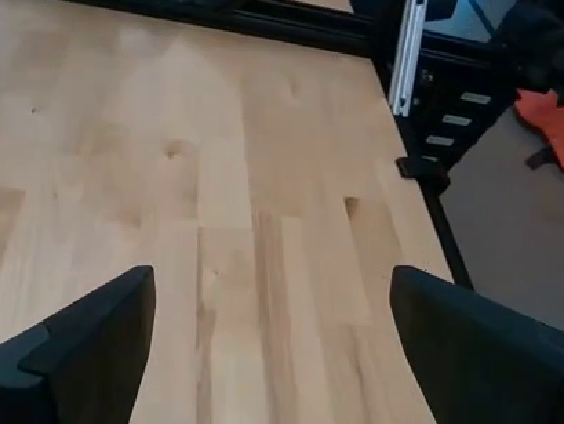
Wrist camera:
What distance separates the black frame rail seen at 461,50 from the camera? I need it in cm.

about 65.6 centimeters

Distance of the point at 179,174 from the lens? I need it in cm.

about 39.1 centimeters

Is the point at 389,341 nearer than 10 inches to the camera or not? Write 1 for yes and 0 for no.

0

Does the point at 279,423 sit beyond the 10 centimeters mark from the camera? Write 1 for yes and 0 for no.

1

